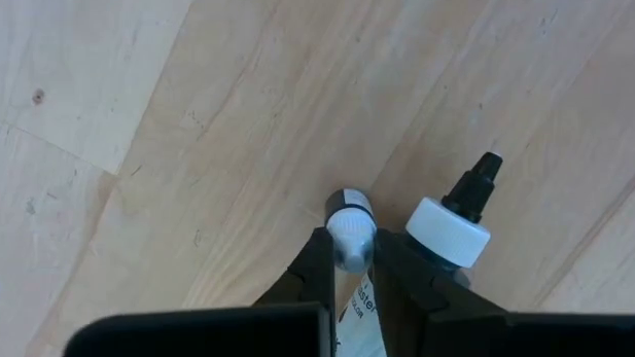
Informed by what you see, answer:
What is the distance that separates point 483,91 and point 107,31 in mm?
140

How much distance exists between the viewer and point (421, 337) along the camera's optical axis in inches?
2.31

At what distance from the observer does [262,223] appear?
0.14m

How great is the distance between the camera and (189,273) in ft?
0.48

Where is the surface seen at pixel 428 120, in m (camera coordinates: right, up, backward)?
(0.043, 0.022, -0.128)

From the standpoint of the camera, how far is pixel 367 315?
0.12 meters

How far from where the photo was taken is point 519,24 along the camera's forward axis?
0.12 m

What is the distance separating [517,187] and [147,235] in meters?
0.16

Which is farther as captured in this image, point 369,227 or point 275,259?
point 275,259

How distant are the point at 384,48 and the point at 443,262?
0.08 meters

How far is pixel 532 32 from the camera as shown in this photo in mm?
119

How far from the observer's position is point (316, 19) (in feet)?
0.39

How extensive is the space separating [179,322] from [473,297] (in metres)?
0.05

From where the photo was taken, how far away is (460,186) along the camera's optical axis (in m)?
0.12

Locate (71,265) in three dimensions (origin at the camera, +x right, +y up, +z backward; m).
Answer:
(-0.108, -0.038, -0.146)

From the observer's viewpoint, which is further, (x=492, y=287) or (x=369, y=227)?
(x=492, y=287)

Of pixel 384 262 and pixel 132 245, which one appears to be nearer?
pixel 384 262

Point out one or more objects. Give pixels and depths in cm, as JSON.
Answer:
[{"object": "small white-capped bottle", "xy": [350, 230], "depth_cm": 10.3}]
